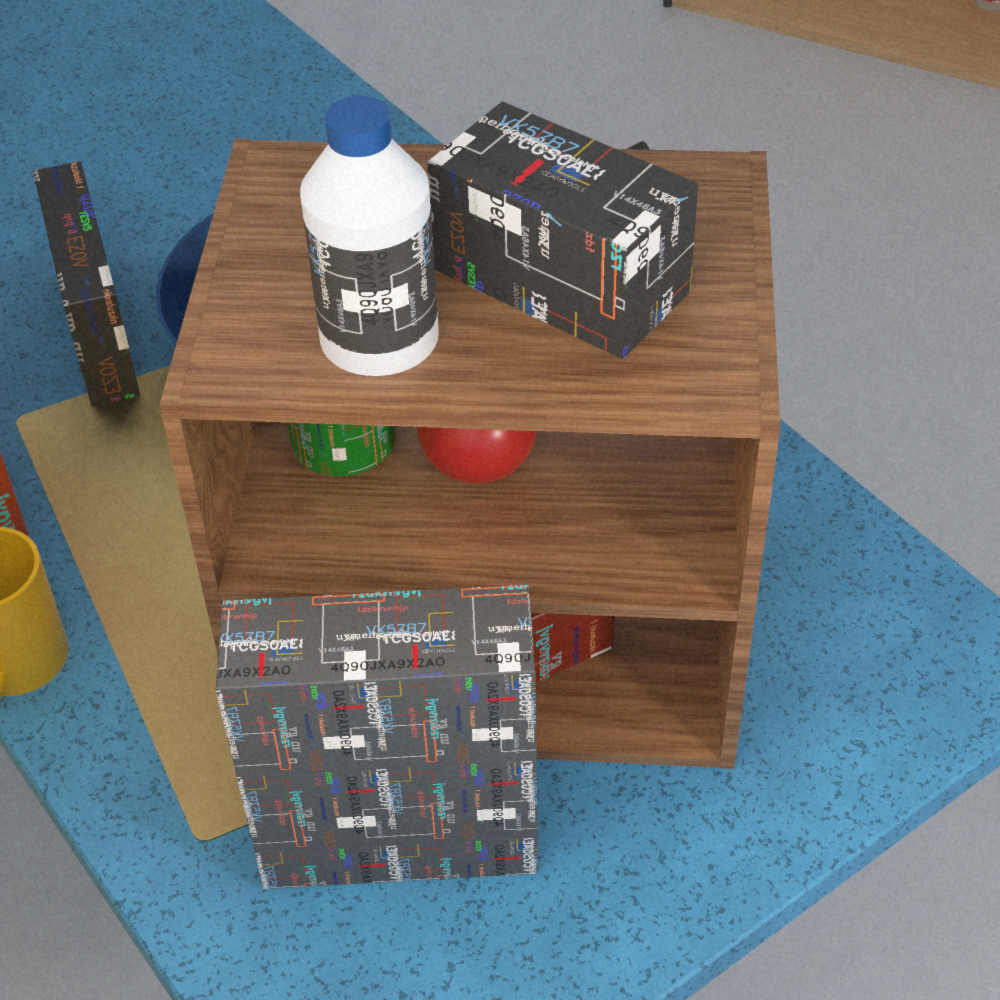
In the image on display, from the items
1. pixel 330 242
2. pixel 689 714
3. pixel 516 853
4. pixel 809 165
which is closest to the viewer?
pixel 330 242

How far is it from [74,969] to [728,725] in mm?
872

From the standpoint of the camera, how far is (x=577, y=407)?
0.873 meters

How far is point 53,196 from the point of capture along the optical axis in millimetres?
1317

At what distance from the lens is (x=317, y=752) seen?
0.932m

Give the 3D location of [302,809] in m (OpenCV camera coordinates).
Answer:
(-0.109, 0.171, 0.972)

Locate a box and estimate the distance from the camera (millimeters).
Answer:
(383, 733), 922 millimeters

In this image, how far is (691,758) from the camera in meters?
1.078

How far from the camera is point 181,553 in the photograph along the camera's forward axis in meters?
1.210

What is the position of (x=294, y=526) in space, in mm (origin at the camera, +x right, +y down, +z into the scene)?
(-119, 15, 1018)

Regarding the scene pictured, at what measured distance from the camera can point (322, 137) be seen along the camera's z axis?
1.530 m

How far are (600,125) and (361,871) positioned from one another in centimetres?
170.7

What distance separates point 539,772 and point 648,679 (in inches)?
3.71

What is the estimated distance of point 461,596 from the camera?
0.922 meters

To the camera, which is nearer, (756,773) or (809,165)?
(756,773)

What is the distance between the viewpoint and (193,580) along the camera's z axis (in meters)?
1.193

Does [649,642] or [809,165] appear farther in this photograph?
[809,165]

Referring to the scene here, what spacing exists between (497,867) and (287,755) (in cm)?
16.6
